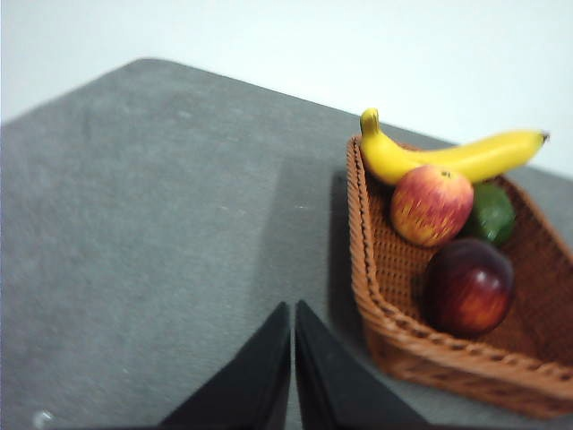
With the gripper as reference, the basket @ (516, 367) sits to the right.
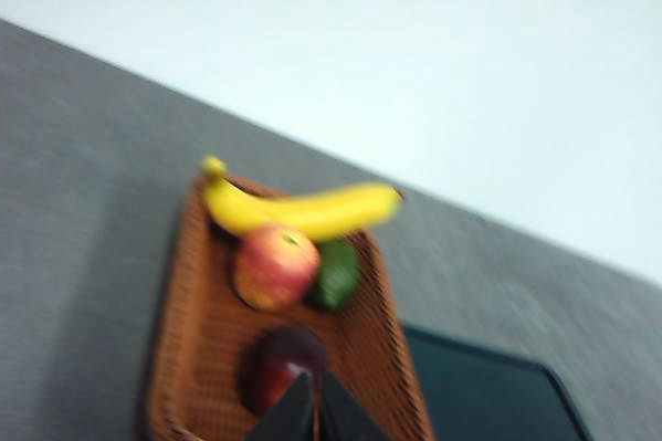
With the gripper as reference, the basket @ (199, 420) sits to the left.
